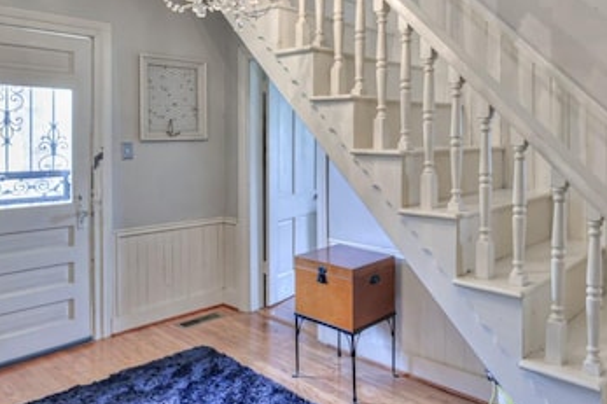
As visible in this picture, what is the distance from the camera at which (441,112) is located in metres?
2.46

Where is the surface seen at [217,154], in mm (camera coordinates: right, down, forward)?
(-652, -391, 4255)

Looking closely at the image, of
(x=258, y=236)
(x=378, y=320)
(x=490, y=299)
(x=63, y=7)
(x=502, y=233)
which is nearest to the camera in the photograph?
(x=490, y=299)

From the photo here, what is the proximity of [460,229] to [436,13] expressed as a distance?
1501mm

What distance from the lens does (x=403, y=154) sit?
1.84m

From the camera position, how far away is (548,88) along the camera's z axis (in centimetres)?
216

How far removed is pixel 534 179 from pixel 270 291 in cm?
250

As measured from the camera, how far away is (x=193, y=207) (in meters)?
4.19

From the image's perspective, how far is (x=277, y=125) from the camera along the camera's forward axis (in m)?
4.17

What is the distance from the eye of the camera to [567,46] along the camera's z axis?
2.09 metres

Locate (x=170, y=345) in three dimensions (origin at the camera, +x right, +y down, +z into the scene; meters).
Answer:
(-0.84, 0.95, 3.68)

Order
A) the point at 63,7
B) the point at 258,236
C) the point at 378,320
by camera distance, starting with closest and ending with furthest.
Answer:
the point at 378,320
the point at 63,7
the point at 258,236

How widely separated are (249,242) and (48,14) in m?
2.02

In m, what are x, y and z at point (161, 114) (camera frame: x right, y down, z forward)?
(-1.00, -0.66, 3.95)

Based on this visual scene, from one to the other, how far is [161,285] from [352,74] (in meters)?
2.51

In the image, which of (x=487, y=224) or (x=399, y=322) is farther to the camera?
(x=399, y=322)

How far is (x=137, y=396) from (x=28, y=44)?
2.19 metres

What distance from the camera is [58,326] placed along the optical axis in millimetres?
3698

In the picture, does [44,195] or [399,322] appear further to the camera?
[44,195]

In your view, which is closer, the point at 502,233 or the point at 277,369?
the point at 502,233

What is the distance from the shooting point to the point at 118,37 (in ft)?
12.2

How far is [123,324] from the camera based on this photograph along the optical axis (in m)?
3.93

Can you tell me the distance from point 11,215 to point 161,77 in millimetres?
1302
